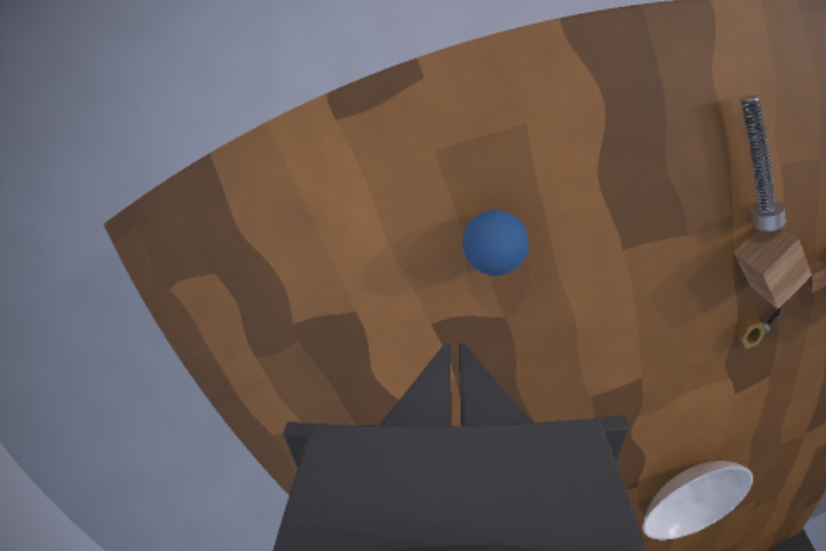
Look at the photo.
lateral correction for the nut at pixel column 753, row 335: right: 11 inches
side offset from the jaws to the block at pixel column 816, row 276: right: 13 inches
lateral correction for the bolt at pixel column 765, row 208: right
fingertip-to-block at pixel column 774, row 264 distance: 10 inches
